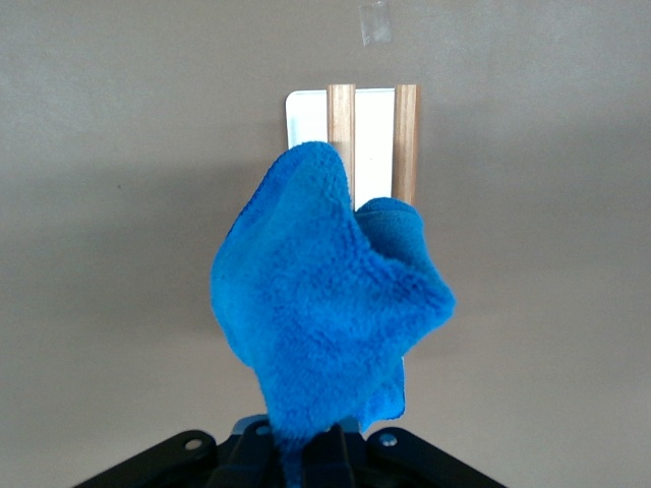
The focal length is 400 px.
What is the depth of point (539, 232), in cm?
37.5
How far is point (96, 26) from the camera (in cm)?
29.9
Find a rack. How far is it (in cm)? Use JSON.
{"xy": [372, 127], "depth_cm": 33.1}
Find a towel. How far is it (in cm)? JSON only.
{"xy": [327, 305], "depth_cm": 12.9}
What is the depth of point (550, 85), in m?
0.33
